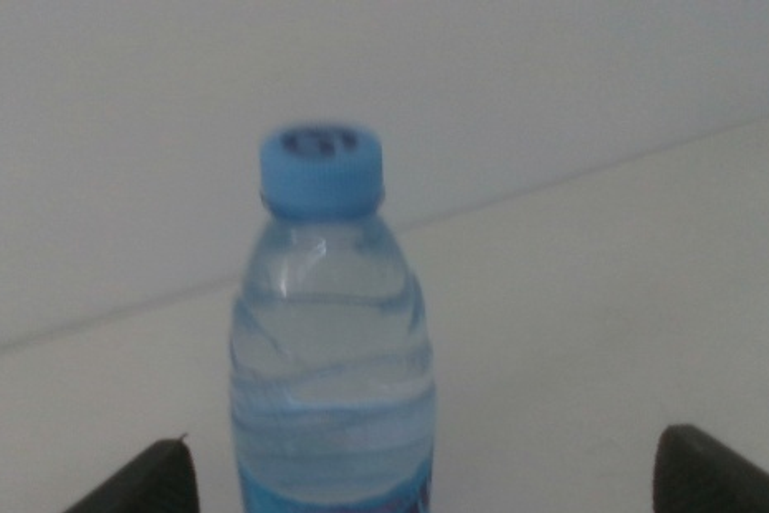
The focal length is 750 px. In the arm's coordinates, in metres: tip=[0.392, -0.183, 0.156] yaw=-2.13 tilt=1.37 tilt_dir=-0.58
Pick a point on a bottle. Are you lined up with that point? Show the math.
Bottle: at (334, 381)
Where the gripper would land if lowered straight down: below the picture
Offset right in the picture ≈ -0.020 m
Offset up in the picture ≈ 0.079 m
Picture right, in the arm's axes = (cos(yaw), sin(yaw)) = (cos(-2.13), sin(-2.13)) = (-0.531, -0.848)
Picture up, in the arm's axes = (-sin(yaw), cos(yaw)) = (0.848, -0.531)
Move = offset right * picture right + offset up * picture up = -0.020 * (-0.531, -0.848) + 0.079 * (0.848, -0.531) = (0.078, -0.025) m
Goal = tip + move = (0.392, -0.183) + (0.078, -0.025) = (0.470, -0.208) m
Length of the move = sqrt(0.078^2 + (-0.025)^2) = 0.082 m
Lined up (within 0.02 m)? 0.082 >= 0.02, so no
